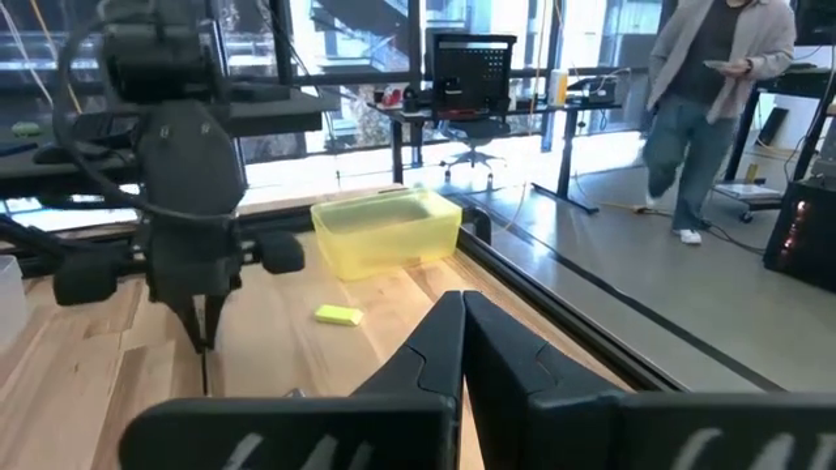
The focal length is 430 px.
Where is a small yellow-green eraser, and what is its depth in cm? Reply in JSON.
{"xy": [338, 315], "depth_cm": 45.6}
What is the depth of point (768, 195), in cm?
295.3
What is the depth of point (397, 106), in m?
2.51
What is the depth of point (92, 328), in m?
0.44
